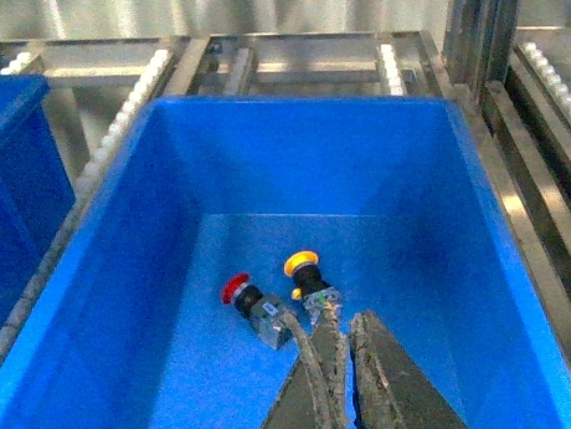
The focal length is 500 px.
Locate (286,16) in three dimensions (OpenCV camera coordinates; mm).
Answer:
(2, -437, 1092)

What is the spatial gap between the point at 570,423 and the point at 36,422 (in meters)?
0.322

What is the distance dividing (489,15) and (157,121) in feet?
2.127

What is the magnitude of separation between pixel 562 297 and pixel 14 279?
2.029ft

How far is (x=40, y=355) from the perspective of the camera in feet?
1.070

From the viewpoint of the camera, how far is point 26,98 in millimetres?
564

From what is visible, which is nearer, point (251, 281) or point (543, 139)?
point (251, 281)

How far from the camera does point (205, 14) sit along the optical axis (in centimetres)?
110.1

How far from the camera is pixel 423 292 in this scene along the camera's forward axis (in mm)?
545

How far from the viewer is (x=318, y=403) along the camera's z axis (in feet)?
0.233

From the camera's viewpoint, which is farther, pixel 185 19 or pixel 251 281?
pixel 185 19

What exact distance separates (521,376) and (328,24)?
3.090 feet

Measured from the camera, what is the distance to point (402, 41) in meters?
1.068

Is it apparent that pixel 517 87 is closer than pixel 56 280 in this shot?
No

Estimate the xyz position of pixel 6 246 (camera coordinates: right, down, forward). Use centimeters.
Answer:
(-30.2, 3.5, 54.7)

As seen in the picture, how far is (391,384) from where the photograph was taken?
75mm

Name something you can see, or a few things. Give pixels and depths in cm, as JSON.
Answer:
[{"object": "red switch", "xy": [252, 302], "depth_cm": 51.8}, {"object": "bin", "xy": [111, 234], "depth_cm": 43.8}, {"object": "yellow-orange switch", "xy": [308, 279], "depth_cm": 54.1}]

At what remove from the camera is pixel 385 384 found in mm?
76
